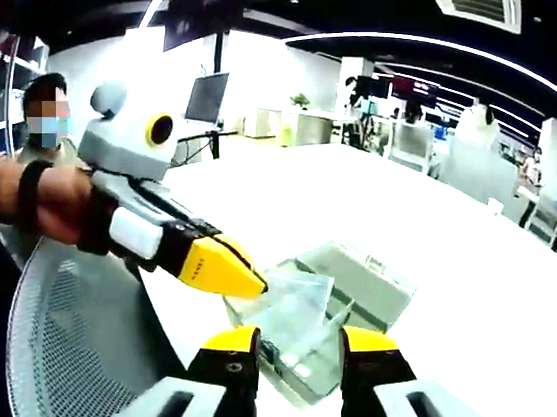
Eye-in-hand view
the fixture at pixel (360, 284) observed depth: 0.30 metres.
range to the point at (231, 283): 0.12 metres.
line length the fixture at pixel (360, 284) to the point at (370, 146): 4.78 metres.
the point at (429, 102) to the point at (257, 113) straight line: 3.30 metres.
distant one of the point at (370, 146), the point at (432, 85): The point at (370, 146).
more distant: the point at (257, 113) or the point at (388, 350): The point at (257, 113).
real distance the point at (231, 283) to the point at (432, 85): 3.26 metres.
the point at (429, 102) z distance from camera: 2.22 metres.
